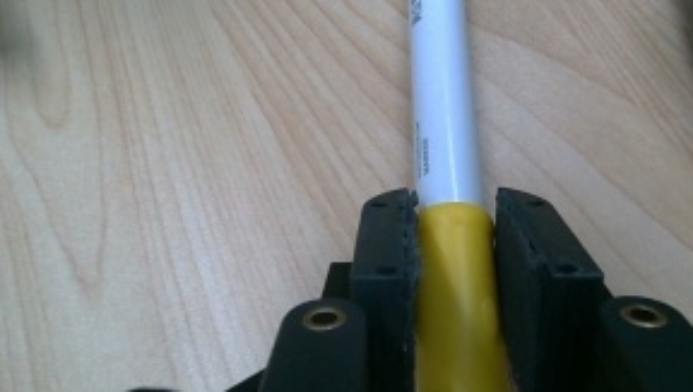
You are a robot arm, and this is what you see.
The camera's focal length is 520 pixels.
> Depth reading at pixel [193, 87] in centimeters? No need to be exact. Digits only.
14
> what depth is the marker at [443, 90] at
I need it in centimeters. No need to be exact. Digits only.
10
> Where along the depth axis is pixel [470, 275], counting from the camera in centimeters? No need to be exact. Digits only.
8
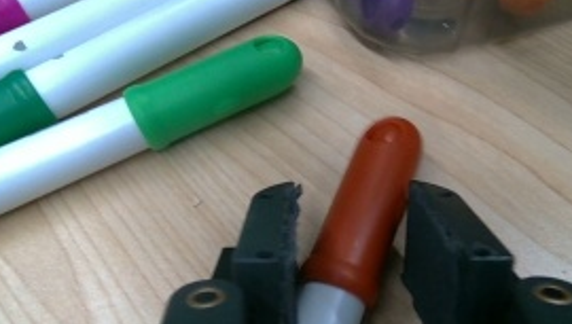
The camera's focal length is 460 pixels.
> Depth reading at the red-capped marker at [376, 189] in centimeters? No need to be exact. Digits only.
9
> what depth is the green marker at [183, 94] at
I need it in centimeters. No need to be exact. Digits only.
12
> Where along the depth axis is the box wall at [460, 9], counting from the camera in centimeters? No need to be exact. Digits only.
12
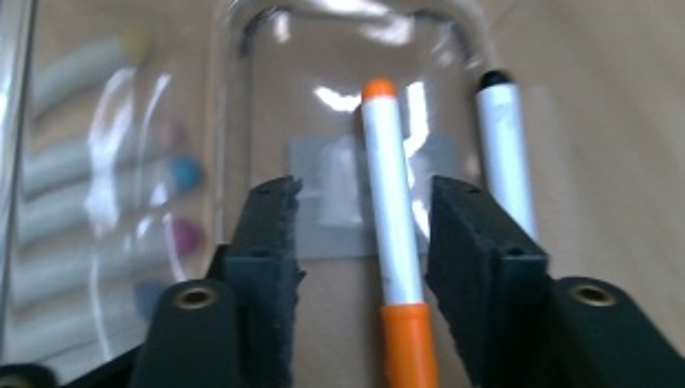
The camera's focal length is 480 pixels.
> Depth reading at the orange marker at [395, 258] in centimeters? No need to be exact. Digits only.
18
> what depth is the black-tipped marker at [506, 154] at
I need it in centimeters. No need to be exact. Digits only.
20
> Where along the depth axis is pixel [672, 78], counting from the camera in centimeters? No need to be exact. Digits only.
23
